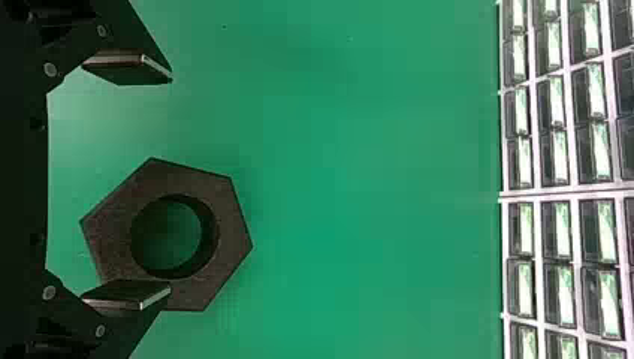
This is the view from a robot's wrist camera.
If I'm looking through this camera, how far away is the point at column 531, row 154?
approx. 17.5 inches
How far away does the point at column 420, row 262 sit from the point where this was shot?
approx. 14.7 inches
Which of the point at column 169, row 319 and the point at column 359, row 211 is the camera farther from?
the point at column 359, row 211
Estimate how far from the lens the point at column 250, row 190 is.
approx. 10.6 inches
What's farther from the viewpoint: the point at column 266, row 74 or the point at column 554, row 210?
the point at column 554, row 210
Could you tell me how far apart the point at column 531, row 154 and the point at column 420, row 262 really are?
approx. 9.2 inches
What is the Euclidean distance between the point at column 169, row 319 and the point at column 266, row 74?
approx. 8.3 inches
